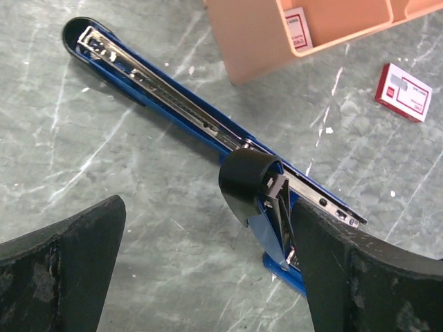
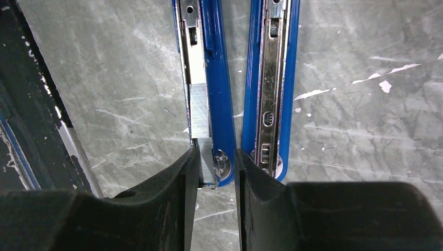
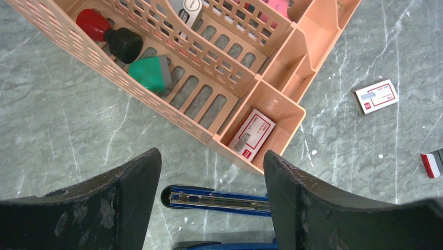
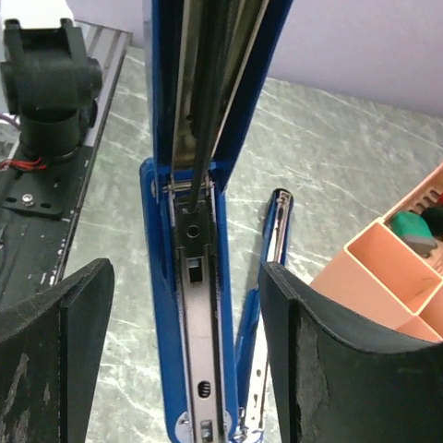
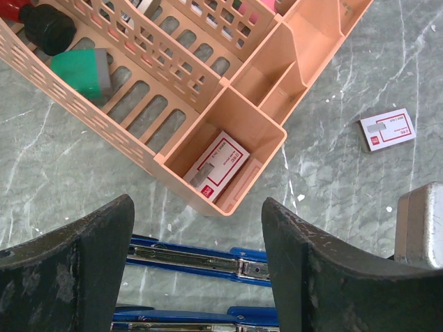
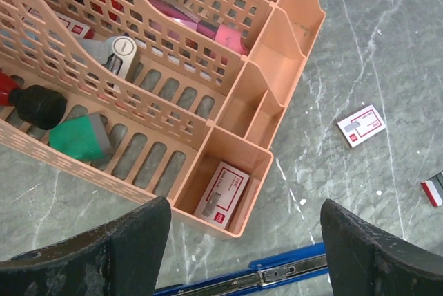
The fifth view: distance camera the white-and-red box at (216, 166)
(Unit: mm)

298 mm

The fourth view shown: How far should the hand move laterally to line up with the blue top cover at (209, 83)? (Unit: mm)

Right by 8 mm

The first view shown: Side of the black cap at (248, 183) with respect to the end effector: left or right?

Right

